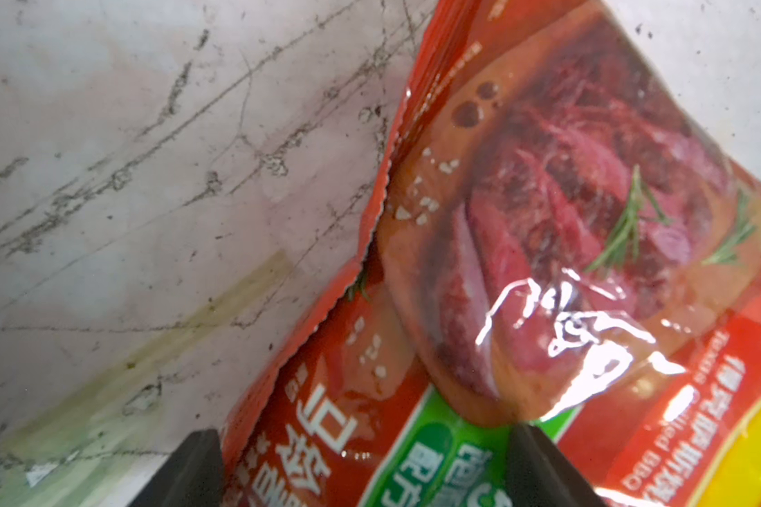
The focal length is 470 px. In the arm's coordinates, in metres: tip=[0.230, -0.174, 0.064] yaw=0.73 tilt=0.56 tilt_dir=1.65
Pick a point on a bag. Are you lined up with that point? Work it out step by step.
Bag: at (587, 287)
Where the gripper would land: (367, 456)
Error right in the picture ~ 0.042 m
Error up in the picture ~ 0.032 m
Picture right, in the arm's axes = (cos(yaw), sin(yaw)) = (cos(0.73), sin(0.73)) = (0.745, 0.667)
Picture up, in the arm's axes = (-sin(yaw), cos(yaw)) = (-0.667, 0.745)
Move = error right * picture right + error up * picture up = 0.042 * (0.745, 0.667) + 0.032 * (-0.667, 0.745) = (0.010, 0.052) m
Target = tip + move = (0.230, -0.174) + (0.010, 0.052) = (0.240, -0.122) m
Length of the move = sqrt(0.010**2 + 0.052**2) = 0.053 m
Lined up (within 0.02 m)? 0.053 >= 0.02, so no
